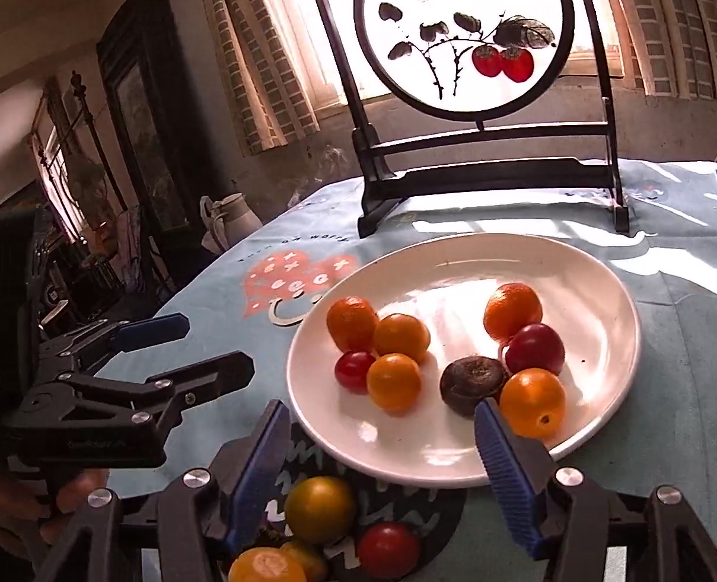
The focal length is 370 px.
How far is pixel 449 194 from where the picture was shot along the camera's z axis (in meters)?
0.491

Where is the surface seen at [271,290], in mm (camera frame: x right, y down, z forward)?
(-106, -2, 437)

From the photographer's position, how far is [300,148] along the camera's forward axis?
1315 millimetres

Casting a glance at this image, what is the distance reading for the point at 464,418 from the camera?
8.06 inches

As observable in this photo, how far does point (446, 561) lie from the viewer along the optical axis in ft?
0.458

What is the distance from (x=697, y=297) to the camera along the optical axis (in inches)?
7.73

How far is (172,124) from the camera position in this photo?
1.336m

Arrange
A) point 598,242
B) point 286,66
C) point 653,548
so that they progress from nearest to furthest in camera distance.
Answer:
point 653,548
point 598,242
point 286,66

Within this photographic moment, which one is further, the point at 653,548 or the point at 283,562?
the point at 283,562

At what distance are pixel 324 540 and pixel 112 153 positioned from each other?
2.242 metres

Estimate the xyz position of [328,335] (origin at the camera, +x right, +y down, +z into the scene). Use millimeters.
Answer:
(-25, 37, 303)

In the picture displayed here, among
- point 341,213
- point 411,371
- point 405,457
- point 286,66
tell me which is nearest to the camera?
point 405,457

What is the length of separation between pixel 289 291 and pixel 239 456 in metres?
0.343

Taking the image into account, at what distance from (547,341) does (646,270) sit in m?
0.172

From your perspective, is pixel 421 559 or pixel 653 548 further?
pixel 421 559

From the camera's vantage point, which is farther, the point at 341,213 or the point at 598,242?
the point at 341,213

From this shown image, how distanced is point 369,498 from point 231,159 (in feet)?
5.320

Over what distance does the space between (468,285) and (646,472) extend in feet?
0.728

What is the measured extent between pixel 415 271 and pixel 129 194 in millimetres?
2047

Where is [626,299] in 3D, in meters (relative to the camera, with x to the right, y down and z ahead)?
(0.181, 0.003, 0.199)

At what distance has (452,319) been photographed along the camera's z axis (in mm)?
288

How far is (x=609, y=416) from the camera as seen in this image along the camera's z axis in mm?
141

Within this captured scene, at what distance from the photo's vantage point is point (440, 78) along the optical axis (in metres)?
0.411
